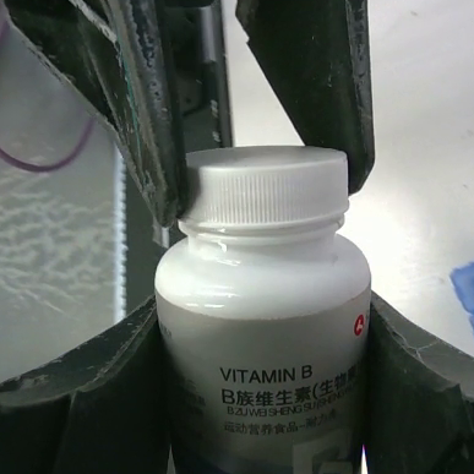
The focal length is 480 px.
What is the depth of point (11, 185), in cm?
57.9
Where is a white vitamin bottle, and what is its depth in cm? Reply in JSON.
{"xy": [265, 290], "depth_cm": 9.1}
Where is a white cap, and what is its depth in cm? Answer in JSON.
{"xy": [243, 186], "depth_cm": 8.9}
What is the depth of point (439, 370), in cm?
8.1
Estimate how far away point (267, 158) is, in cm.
9.9
